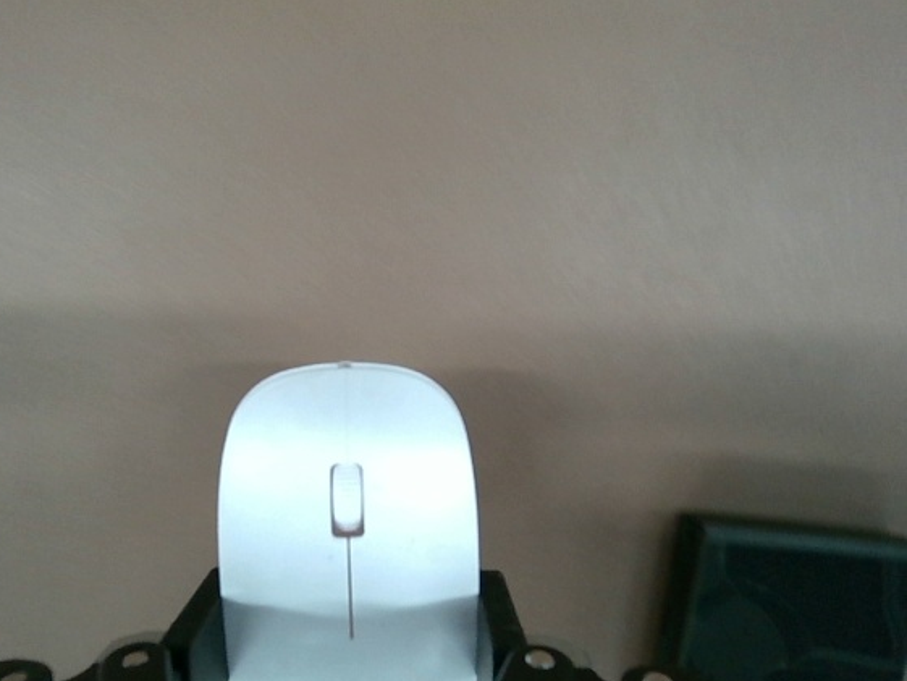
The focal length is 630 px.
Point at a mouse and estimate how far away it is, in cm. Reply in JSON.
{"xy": [348, 524], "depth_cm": 13.7}
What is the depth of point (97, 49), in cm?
17.7
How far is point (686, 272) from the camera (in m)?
0.187
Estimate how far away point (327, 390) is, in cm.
13.9
